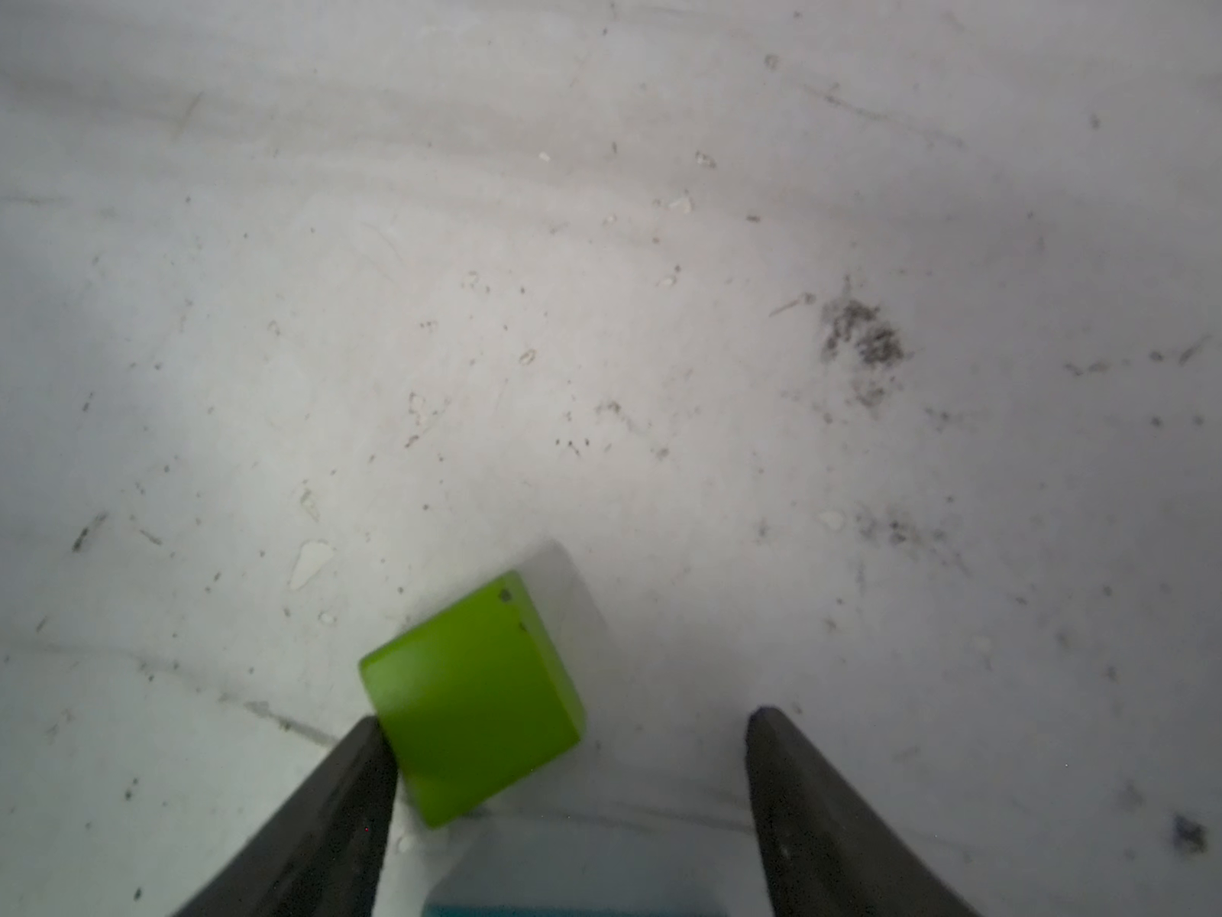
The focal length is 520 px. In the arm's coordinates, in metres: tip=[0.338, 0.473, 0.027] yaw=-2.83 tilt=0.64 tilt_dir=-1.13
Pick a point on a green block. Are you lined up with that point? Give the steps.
Green block: pixel (468, 685)
Spot straight below the gripper: (558, 738)
Error right in the image ~ -0.014 m
Error up in the image ~ 0.011 m
Image right, in the arm's axes = (cos(yaw), sin(yaw)) = (cos(-2.83), sin(-2.83)) = (-0.952, -0.307)
Image up, in the arm's axes = (-sin(yaw), cos(yaw)) = (0.307, -0.952)
Move = error right * image right + error up * image up = -0.014 * (-0.952, -0.307) + 0.011 * (0.307, -0.952) = (0.017, -0.006) m
New position = tip + move = (0.338, 0.473) + (0.017, -0.006) = (0.355, 0.467) m
Length of the move = sqrt(0.017**2 + (-0.006)**2) = 0.018 m
Lined up (within 0.02 m)? 0.018 < 0.02, so yes
